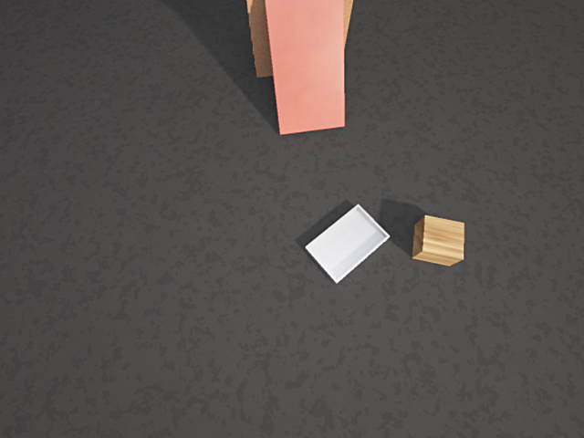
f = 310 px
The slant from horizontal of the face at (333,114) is 52 degrees.
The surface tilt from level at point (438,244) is 0 degrees.
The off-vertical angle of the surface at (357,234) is 90 degrees.
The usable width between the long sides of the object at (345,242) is 2 inches.
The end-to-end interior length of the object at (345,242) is 3 inches.
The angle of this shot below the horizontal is 69 degrees.
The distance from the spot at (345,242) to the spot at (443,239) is 4 inches.
